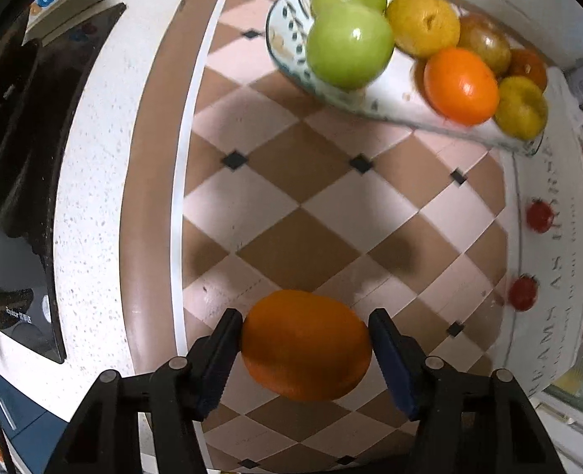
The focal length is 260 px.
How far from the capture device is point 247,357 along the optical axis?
103mm

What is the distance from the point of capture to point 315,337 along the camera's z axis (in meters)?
0.10

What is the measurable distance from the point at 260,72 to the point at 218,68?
0.110ft

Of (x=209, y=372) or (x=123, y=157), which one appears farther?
(x=123, y=157)

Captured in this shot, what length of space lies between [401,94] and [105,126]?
0.761 ft

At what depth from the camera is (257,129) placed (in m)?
0.16

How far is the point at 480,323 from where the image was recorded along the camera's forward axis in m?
0.16

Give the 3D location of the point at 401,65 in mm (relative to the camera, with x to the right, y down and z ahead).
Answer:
(85, -139, 156)

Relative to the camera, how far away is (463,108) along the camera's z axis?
0.401 ft

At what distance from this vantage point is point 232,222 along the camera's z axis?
154mm

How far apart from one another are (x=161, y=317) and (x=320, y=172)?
142 millimetres

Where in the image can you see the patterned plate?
[286,25]

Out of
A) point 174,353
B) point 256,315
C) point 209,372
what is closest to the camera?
point 209,372

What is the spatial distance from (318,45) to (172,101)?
0.11 m

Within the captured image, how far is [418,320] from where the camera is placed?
0.16 meters

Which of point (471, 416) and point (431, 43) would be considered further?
point (471, 416)

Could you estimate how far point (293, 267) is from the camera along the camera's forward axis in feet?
0.51

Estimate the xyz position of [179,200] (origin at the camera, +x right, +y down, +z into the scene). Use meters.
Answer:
(-0.072, -0.024, 0.153)
